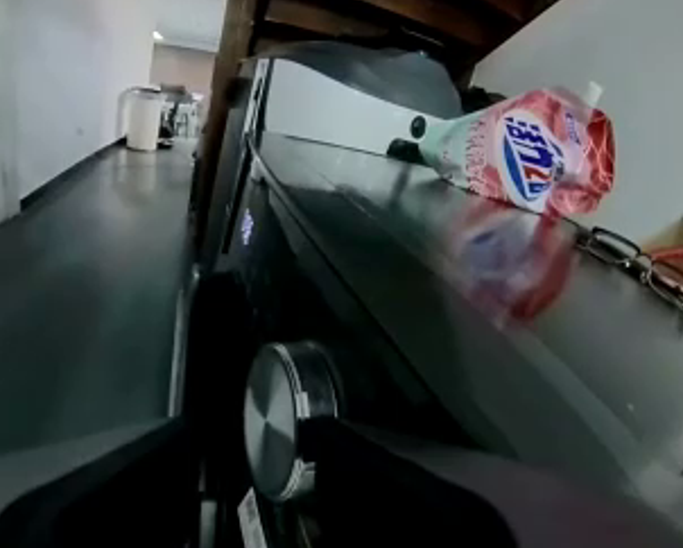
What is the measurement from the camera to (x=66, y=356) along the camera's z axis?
90.6 centimetres

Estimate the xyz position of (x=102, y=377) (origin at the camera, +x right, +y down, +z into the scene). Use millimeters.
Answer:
(-763, 359, 918)

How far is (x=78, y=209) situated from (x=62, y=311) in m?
1.218

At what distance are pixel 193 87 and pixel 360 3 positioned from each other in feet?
15.748

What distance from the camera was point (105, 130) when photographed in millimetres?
3132

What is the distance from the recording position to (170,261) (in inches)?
67.28

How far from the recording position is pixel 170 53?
14.891 ft

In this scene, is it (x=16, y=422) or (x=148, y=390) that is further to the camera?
(x=148, y=390)

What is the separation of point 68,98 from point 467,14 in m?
2.932

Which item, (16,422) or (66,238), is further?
(66,238)

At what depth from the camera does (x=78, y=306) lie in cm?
112.5

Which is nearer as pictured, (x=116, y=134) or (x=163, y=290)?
(x=163, y=290)

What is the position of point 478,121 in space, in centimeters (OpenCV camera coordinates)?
(20.9, -21.8, 48.1)

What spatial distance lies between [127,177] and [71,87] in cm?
100.6

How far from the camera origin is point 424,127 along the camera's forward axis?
0.791 metres

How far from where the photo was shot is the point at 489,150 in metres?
0.463

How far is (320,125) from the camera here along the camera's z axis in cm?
71.1

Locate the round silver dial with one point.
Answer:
(288, 420)
